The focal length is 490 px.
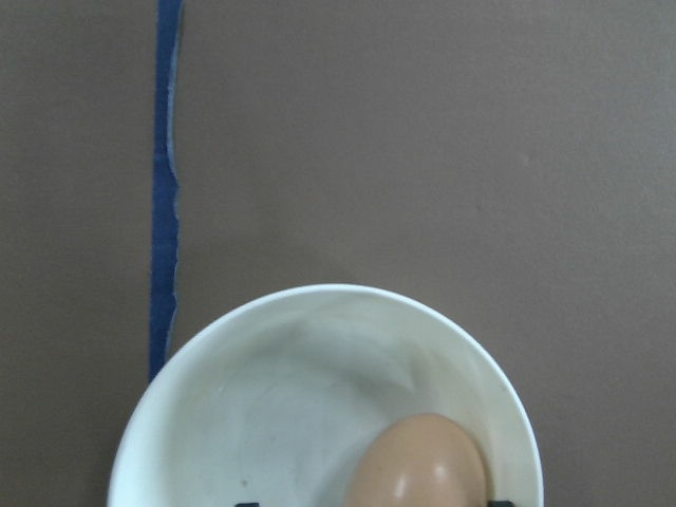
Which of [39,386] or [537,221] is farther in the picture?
[537,221]

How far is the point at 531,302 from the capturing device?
0.20 meters

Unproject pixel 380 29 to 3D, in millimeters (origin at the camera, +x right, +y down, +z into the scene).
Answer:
(17, -91, 197)

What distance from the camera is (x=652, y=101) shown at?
205 mm

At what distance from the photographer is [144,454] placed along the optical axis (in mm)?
162

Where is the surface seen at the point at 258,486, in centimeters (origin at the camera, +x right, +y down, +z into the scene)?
(-2.9, 8.3, 17.6)

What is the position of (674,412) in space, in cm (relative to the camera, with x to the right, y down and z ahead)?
(13.6, 6.3, 19.8)

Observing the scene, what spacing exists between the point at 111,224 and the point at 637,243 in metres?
0.21

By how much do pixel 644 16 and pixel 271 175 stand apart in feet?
0.56

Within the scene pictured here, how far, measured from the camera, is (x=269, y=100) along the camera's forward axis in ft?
0.63

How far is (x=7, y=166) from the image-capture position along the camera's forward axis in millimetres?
182

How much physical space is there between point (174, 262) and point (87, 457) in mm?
77

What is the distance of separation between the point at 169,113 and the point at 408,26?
0.10 metres

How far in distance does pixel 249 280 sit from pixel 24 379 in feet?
0.29

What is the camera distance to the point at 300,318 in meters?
0.18

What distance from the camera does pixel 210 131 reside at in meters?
0.19

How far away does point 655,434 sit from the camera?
0.645ft

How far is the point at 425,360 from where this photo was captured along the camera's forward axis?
0.18m

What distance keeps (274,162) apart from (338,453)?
113 millimetres
